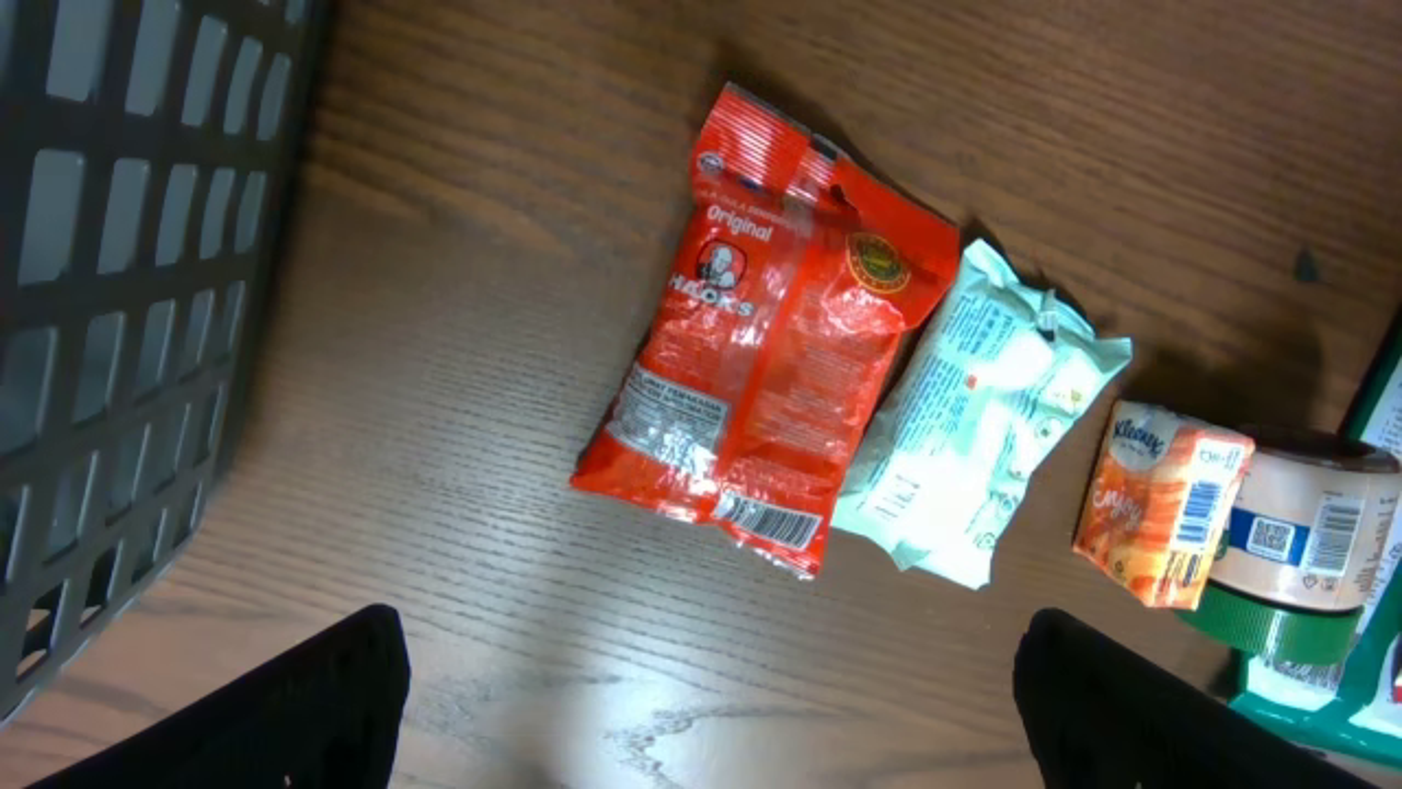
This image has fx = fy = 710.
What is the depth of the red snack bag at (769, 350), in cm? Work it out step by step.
Actual size: about 15.0 cm
Endpoints: (703, 521), (845, 157)
Apparent size = sqrt((845 - 703)^2 + (521 - 157)^2) = 391 px
Distance from the camera = focal length * actual size / apparent size = 710 * 15.0 / 391 = 27.2 cm
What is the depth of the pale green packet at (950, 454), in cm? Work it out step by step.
Actual size: about 12.7 cm
Endpoints: (889, 550), (1054, 294)
Apparent size = sqrt((1054 - 889)^2 + (550 - 294)^2) = 305 px
Distance from the camera = focal length * actual size / apparent size = 710 * 12.7 / 305 = 29.6 cm
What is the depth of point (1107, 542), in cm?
30.5
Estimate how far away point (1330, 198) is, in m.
0.30
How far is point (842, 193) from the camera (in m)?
0.27
